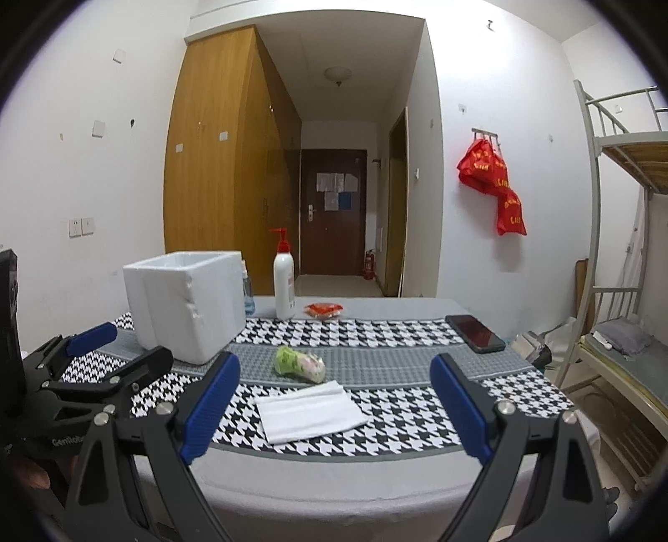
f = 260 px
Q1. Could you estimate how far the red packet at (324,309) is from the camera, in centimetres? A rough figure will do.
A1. The camera is 58 centimetres from the red packet at (324,309).

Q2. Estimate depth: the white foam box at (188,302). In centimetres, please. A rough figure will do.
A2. 34 centimetres.

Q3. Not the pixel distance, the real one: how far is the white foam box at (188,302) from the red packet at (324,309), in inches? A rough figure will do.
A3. My estimate is 12 inches.

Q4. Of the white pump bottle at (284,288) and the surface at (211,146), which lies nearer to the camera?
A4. Going with the white pump bottle at (284,288).

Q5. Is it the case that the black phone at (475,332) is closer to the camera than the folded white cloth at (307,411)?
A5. No.

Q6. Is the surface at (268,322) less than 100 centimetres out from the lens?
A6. Yes.

